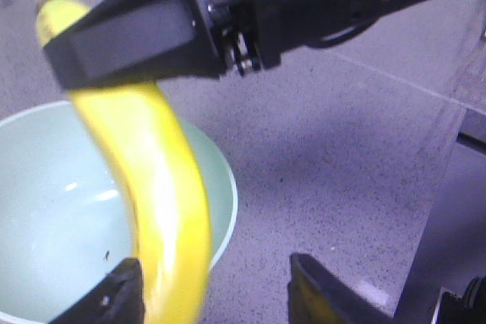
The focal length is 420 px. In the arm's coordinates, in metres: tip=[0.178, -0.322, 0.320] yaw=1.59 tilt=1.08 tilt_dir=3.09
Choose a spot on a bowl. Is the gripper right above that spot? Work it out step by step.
Bowl: pixel (38, 227)
Where the gripper would land: below the picture
Gap right in the picture ≈ -0.114 m
Gap up in the picture ≈ 0.147 m
Picture right, in the arm's axes = (cos(yaw), sin(yaw)) = (cos(1.59), sin(1.59)) = (-0.019, 1.000)
Picture up, in the arm's axes = (-sin(yaw), cos(yaw)) = (-1.000, -0.019)
Move = gap right × picture right + gap up × picture up = -0.114 × (-0.019, 1.000) + 0.147 × (-1.000, -0.019) = (-0.145, -0.117) m
Goal = tip + move = (0.178, -0.322) + (-0.145, -0.117) = (0.033, -0.439) m
Length of the move = √((-0.145)² + (-0.117)²) = 0.186 m
Lined up (within 0.02 m)? 0.186 ≥ 0.02, so no
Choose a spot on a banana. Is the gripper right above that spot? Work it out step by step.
Banana: pixel (132, 123)
Where the gripper would land: below the picture
Gap right in the picture ≈ -0.033 m
Gap up in the picture ≈ 0.072 m
Picture right, in the arm's axes = (cos(yaw), sin(yaw)) = (cos(1.59), sin(1.59)) = (-0.019, 1.000)
Picture up, in the arm's axes = (-sin(yaw), cos(yaw)) = (-1.000, -0.019)
Move = gap right × picture right + gap up × picture up = -0.033 × (-0.019, 1.000) + 0.072 × (-1.000, -0.019) = (-0.071, -0.034) m
Goal = tip + move = (0.178, -0.322) + (-0.071, -0.034) = (0.107, -0.356) m
Length of the move = √((-0.071)² + (-0.034)²) = 0.079 m
Lined up (within 0.02 m)? 0.079 ≥ 0.02, so no
